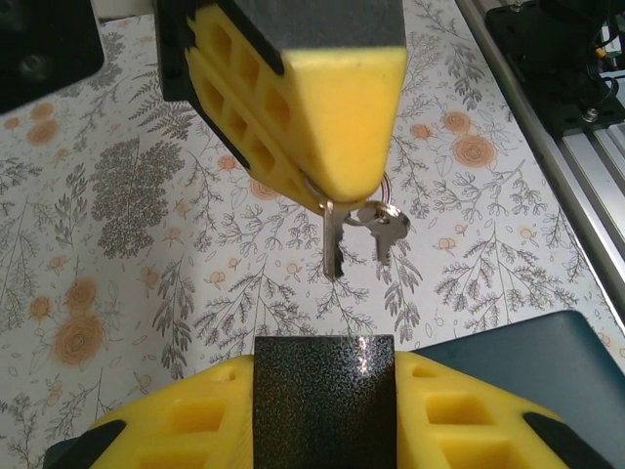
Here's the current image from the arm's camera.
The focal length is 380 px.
distance camera to the spare key at (386, 231) = 11.1 cm.
depth to the padlock at (323, 402) = 7.9 cm.
the point at (30, 329) camera distance = 33.6 cm.
farther one between the point at (130, 115) and the point at (608, 135) = The point at (130, 115).
lens-to-point at (32, 433) distance = 29.3 cm.
the point at (154, 253) distance to camera = 35.8 cm.
camera depth of the point at (600, 15) = 33.1 cm.
